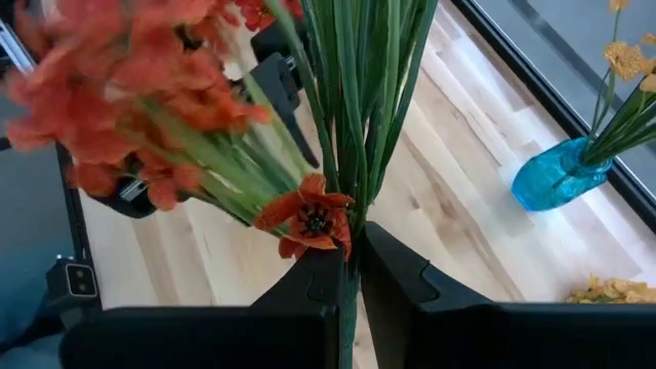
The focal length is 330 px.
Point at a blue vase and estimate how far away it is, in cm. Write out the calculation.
Location: (555, 178)
Opposite edges: (548, 151), (573, 198)
Size in pixels = sqrt((573 - 548)^2 + (198 - 151)^2) = 53 px
Actual size: about 6.3 cm
Distance from the camera = focal length * actual size / size in pixels = 330 * 6.3 / 53 = 39.2 cm
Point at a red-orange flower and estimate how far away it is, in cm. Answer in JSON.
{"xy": [313, 209], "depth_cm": 9.6}
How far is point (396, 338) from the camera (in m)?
0.067
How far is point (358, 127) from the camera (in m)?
0.101
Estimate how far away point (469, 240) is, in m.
0.465
